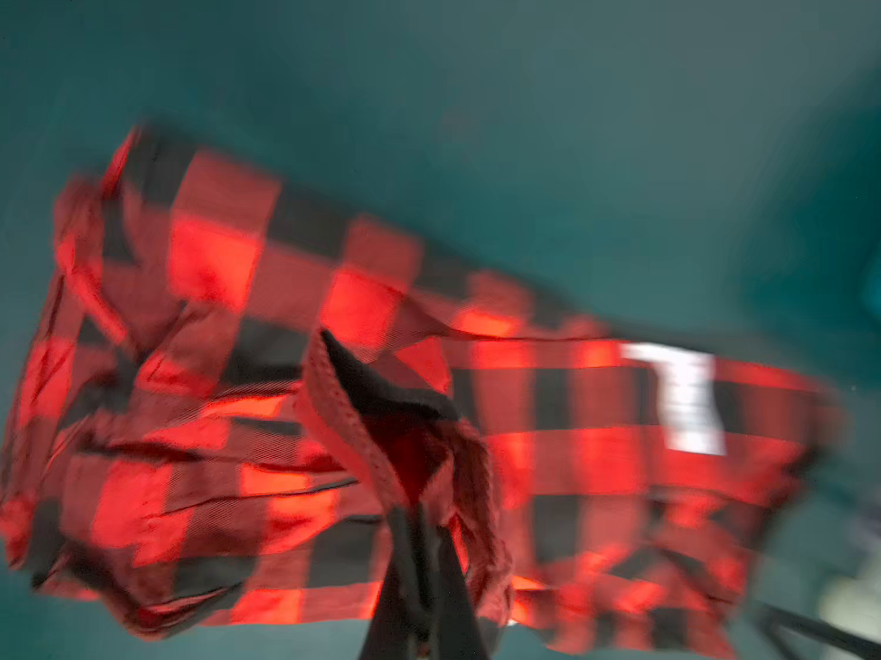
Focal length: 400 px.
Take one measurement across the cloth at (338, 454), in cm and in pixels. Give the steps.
Physical span ≈ 55.5 cm
Edge pixels: (34, 337), (732, 607)
Span in the image = √((732 − 34)² + (607 − 337)²) = 748 px
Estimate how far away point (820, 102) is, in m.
0.35
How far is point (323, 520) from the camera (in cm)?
24.7
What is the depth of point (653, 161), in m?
0.30
